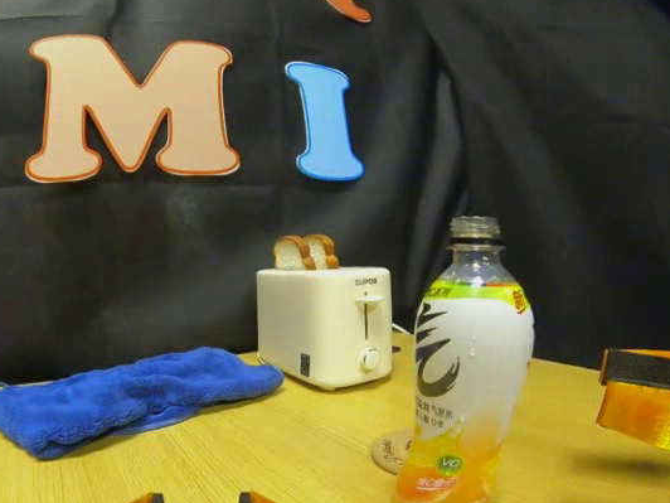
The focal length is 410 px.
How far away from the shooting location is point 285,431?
13.74 inches

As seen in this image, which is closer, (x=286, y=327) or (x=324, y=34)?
(x=286, y=327)

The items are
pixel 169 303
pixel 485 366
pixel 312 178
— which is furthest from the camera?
pixel 312 178

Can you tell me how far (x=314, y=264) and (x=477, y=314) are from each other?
390mm

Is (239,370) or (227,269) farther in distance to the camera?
(227,269)

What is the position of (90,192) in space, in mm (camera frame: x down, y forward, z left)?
(-118, 529, 360)

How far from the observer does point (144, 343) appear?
583 millimetres

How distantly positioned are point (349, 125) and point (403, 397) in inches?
25.15

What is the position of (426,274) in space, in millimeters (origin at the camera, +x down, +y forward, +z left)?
(50, 892, -206)

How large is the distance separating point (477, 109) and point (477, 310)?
87.5cm

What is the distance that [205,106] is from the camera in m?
0.640

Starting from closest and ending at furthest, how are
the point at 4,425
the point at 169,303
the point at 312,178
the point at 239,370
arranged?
the point at 4,425, the point at 239,370, the point at 169,303, the point at 312,178

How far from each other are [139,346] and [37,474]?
38.2cm

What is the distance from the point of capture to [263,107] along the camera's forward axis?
0.725m

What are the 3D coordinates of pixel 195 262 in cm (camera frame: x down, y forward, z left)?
(1.9, 64.0, 22.9)

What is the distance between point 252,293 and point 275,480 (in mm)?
471

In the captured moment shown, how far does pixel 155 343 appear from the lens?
1.949ft

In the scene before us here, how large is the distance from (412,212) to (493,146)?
0.277 meters

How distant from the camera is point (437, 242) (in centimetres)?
89.1

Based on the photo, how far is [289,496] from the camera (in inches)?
9.18

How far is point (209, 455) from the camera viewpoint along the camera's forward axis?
0.287 m

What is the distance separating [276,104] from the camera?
744mm

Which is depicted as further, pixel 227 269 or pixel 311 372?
pixel 227 269
